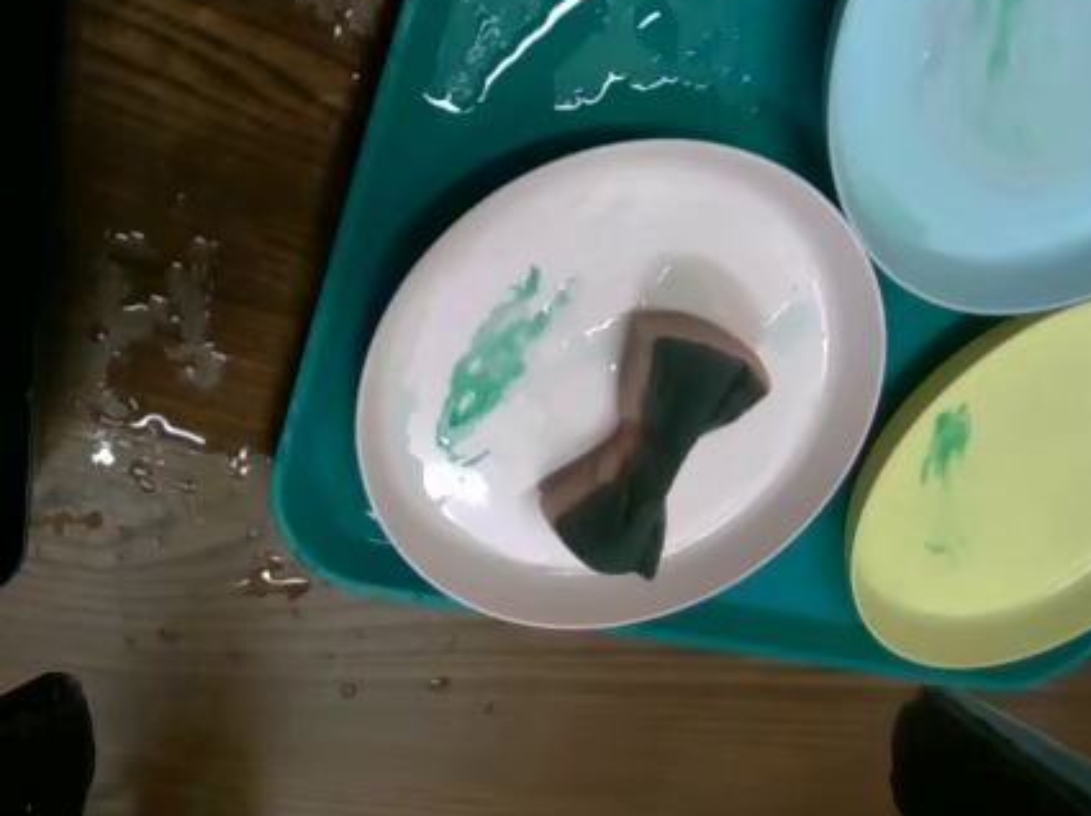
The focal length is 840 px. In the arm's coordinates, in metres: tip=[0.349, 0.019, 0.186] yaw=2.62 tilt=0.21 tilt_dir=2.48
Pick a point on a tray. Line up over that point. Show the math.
Tray: pixel (558, 60)
Where the gripper would land: (370, 254)
Gap right in the image ≈ 0.057 m
Gap up in the image ≈ 0.055 m
Image right, in the arm's axes = (cos(yaw), sin(yaw)) = (cos(2.62), sin(2.62)) = (-0.867, 0.498)
Image up, in the arm's axes = (-sin(yaw), cos(yaw)) = (-0.498, -0.867)
Move = gap right × image right + gap up × image up = 0.057 × (-0.867, 0.498) + 0.055 × (-0.498, -0.867) = (-0.077, -0.019) m
Target = tip + move = (0.349, 0.019) + (-0.077, -0.019) = (0.272, 0.000) m
Distance to move = √((-0.077)² + (-0.019)²) = 0.079 m
Already lined up (within 0.02 m)? 0.079 ≥ 0.02, so no
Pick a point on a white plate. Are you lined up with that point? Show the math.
White plate: pixel (678, 227)
Where the gripper would land: (370, 254)
Gap right in the image ≈ 0.100 m
Gap up in the image ≈ 0.004 m
Image right, in the arm's axes = (cos(yaw), sin(yaw)) = (cos(2.62), sin(2.62)) = (-0.867, 0.498)
Image up, in the arm's axes = (-sin(yaw), cos(yaw)) = (-0.498, -0.867)
Move = gap right × image right + gap up × image up = 0.100 × (-0.867, 0.498) + 0.004 × (-0.498, -0.867) = (-0.089, 0.046) m
Target = tip + move = (0.349, 0.019) + (-0.089, 0.046) = (0.260, 0.065) m
Distance to move = √((-0.089)² + 0.046²) = 0.100 m
Lined up (within 0.02 m)? 0.100 ≥ 0.02, so no
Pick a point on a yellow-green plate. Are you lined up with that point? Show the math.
Yellow-green plate: pixel (1053, 465)
Where the gripper would land: (370, 254)
Gap right in the image ≈ 0.291 m
Gap up in the image ≈ -0.109 m
Image right, in the arm's axes = (cos(yaw), sin(yaw)) = (cos(2.62), sin(2.62)) = (-0.867, 0.498)
Image up, in the arm's axes = (-sin(yaw), cos(yaw)) = (-0.498, -0.867)
Move = gap right × image right + gap up × image up = 0.291 × (-0.867, 0.498) + (-0.109) × (-0.498, -0.867) = (-0.198, 0.239) m
Target = tip + move = (0.349, 0.019) + (-0.198, 0.239) = (0.151, 0.258) m
Distance to move = √((-0.198)² + 0.239²) = 0.310 m
Lined up (within 0.02 m)? 0.310 ≥ 0.02, so no
